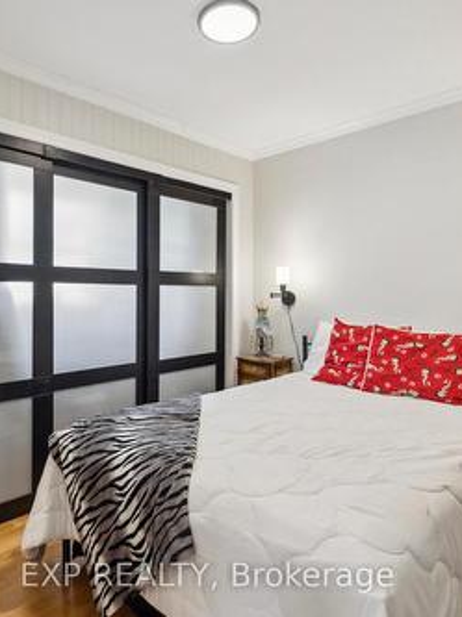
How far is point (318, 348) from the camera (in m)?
3.16
